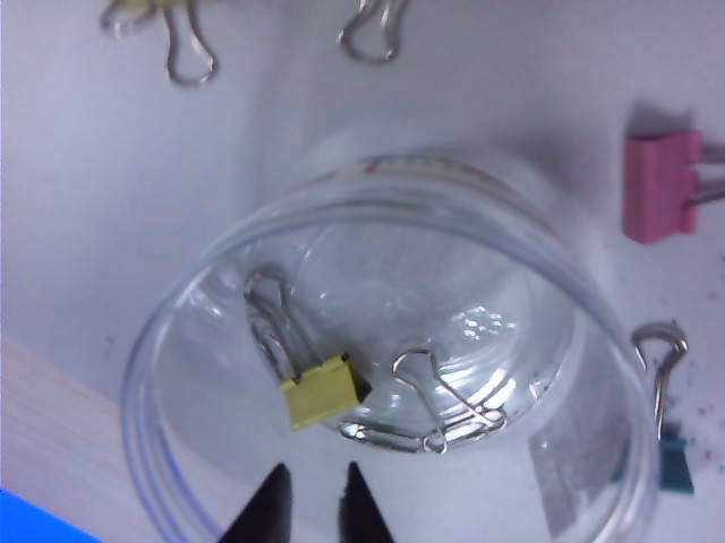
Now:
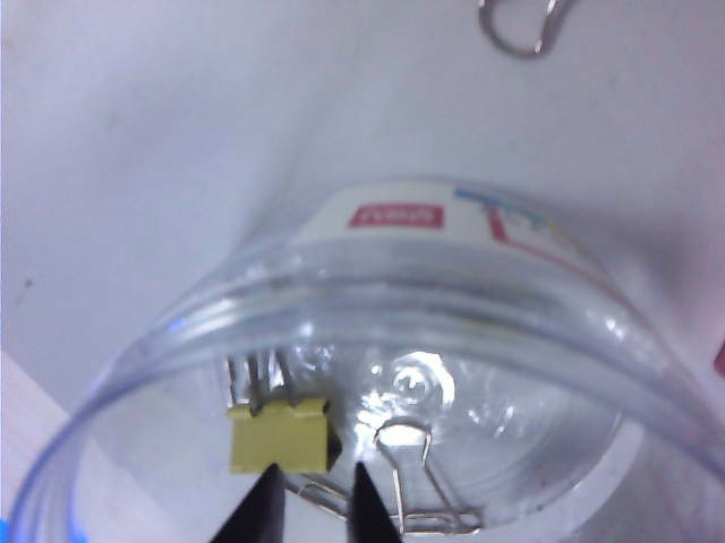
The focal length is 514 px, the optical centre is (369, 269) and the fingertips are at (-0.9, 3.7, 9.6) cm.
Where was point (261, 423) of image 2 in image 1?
[303, 386]
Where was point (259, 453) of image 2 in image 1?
[310, 409]
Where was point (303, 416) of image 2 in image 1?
[330, 369]
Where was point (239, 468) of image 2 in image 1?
[298, 426]
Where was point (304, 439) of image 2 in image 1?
[337, 386]
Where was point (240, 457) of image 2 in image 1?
[297, 417]
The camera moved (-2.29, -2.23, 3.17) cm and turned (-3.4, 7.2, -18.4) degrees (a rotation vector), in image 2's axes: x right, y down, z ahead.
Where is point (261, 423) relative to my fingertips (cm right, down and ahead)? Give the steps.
Match in image 1: (303, 386)
Lens distortion: small
With the camera's turn undone = (303, 386) rotated by (3.4, -7.2, 18.4) degrees = (208, 320)
Parallax in y = 320 - 423 = -103 px
Pixels from centre = 320 - 269 = 51 px
Depth = (focal length · move down - pixels from centre · move ahead) / parallax = (514 · (-2.23) - 51 · 3.17) / (-103) = (-1146.22 - 161.67) / (-103) = -1307.89 / (-103) = 12.7 cm
Right of the camera = (x - centre x) · depth / focal length = (261 - 369) · 12.7 / 514 = -2.7 cm
Down from the camera = (y - centre y) · depth / focal length = (423 - 269) · 12.7 / 514 = 3.8 cm
From the fingertips = (right, down, depth) - fingertips = (-2.7, 3.8, 12.7) - (-0.9, 3.7, 9.6) = (-1.8, 0.1, 3.1) cm
If I closed now, would that point be between the fingertips? no
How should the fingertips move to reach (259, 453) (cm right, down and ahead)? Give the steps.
Match in image 1: (310, 409)
Lens distortion: small
With the camera's turn undone = (310, 409) rotated by (3.4, -7.2, 18.4) degrees = (208, 344)
Parallax in y = 344 - 453 = -109 px
Pixels from centre = 344 - 269 = 75 px
Depth = (focal length · move down - pixels from centre · move ahead) / parallax = (514 · (-2.23) - 75 · 3.17) / (-109) = (-1146.22 - 237.75) / (-109) = -1383.97 / (-109) = 12.7 cm
Right of the camera = (x - centre x) · depth / focal length = (259 - 369) · 12.7 / 514 = -2.7 cm
Down from the camera = (y - centre y) · depth / focal length = (453 - 269) · 12.7 / 514 = 4.5 cm
From the fingertips = (right, down, depth) - fingertips = (-2.7, 4.5, 12.7) - (-0.9, 3.7, 9.6) = (-1.8, 0.8, 3.1) cm
If I closed now, would that point be between the fingertips? no
